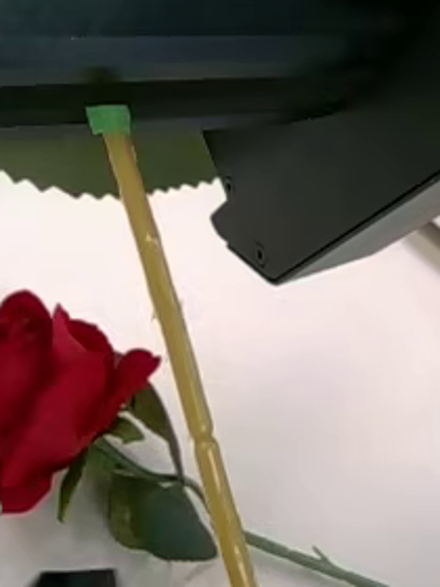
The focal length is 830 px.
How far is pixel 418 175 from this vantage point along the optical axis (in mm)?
110

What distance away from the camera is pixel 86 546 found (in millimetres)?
379

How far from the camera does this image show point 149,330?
475 millimetres

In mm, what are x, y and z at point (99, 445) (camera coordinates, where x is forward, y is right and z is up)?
(383, -53, -66)

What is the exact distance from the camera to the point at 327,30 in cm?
9.9

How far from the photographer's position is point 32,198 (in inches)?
19.32

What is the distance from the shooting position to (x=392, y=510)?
487 mm

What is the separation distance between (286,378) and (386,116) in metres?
0.407

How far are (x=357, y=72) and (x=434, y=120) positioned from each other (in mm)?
12

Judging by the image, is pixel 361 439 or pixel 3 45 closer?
pixel 3 45

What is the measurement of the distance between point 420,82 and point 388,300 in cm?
52.6

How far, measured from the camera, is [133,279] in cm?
49.3

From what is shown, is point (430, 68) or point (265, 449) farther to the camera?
point (265, 449)

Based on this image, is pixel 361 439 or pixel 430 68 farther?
pixel 361 439

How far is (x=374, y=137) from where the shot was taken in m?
0.113

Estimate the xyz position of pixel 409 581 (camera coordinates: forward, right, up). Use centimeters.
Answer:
(46.1, 10.4, -15.5)

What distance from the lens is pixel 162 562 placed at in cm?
39.3

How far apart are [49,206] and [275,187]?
1.231 ft

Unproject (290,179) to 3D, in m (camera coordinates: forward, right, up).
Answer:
(0.131, 0.011, 0.019)

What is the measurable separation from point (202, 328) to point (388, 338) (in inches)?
6.24
